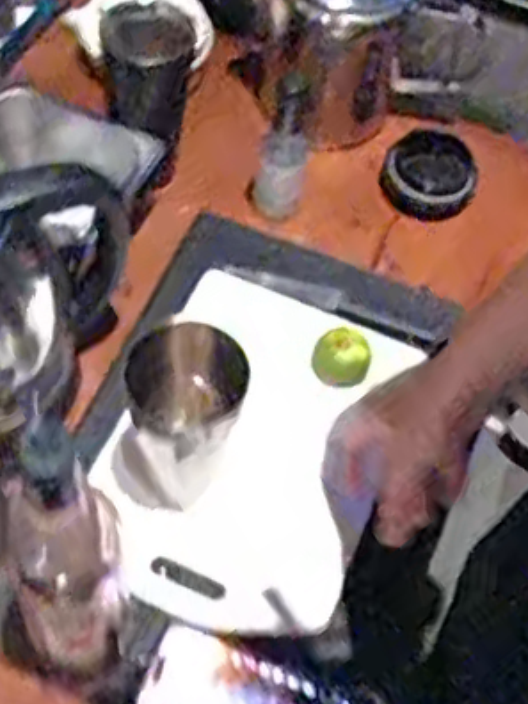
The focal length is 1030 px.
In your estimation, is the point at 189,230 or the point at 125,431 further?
the point at 189,230

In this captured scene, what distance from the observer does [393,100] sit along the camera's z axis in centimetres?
100.9

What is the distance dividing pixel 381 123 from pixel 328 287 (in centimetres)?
20.6

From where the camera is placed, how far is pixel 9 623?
0.744 metres

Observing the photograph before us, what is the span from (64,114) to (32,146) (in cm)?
4.3

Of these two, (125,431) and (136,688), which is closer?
(136,688)

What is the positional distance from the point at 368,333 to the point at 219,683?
1.009 ft

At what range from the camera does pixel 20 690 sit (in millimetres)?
722

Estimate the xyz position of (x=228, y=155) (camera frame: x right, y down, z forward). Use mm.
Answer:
(-34, -187, 966)

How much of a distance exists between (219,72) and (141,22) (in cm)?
16.2

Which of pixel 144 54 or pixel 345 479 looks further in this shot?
pixel 144 54

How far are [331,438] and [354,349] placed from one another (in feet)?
0.250

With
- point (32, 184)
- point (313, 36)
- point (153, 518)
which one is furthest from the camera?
point (313, 36)

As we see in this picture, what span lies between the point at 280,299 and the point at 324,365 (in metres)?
0.086

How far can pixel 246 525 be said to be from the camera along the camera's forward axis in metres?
0.805

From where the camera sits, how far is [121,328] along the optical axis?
0.880 meters

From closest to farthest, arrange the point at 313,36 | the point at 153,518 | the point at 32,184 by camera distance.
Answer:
the point at 32,184
the point at 153,518
the point at 313,36

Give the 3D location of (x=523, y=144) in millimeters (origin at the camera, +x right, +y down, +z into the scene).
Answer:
(252, -202, 998)

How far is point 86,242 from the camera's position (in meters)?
0.828

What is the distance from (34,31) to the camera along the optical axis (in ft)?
3.359

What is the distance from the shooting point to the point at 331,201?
3.245 feet

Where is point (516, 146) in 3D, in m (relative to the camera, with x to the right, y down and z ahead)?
(0.246, -0.201, 1.002)

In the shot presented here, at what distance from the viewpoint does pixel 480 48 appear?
3.170 ft
